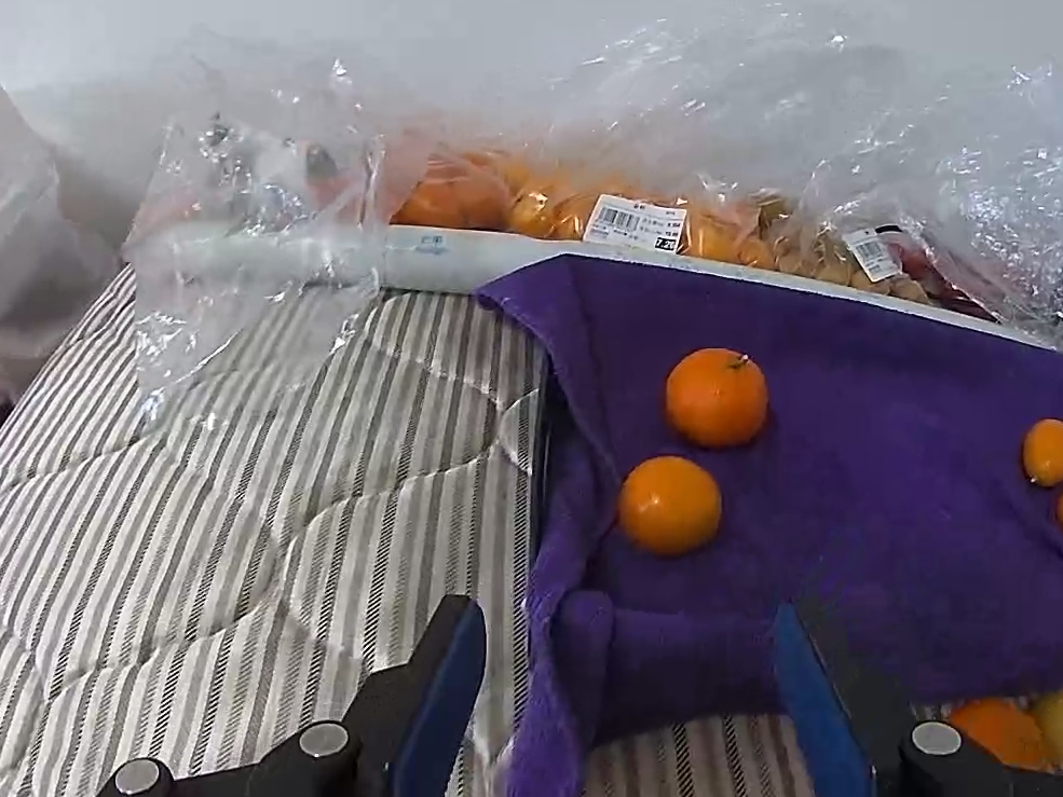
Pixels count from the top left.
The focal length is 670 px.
(1) For my lab report, what is the width of the large round orange located at [667, 508]? Answer in cm. Tell me briefly.
Solution: The large round orange located at [667, 508] is roughly 3.5 cm across.
(2) How much distance separates the camera from the purple terry towel located at [883, 493]? Answer in cm. Tell me briefly.
Solution: The purple terry towel located at [883, 493] sits 27.3 cm from the camera.
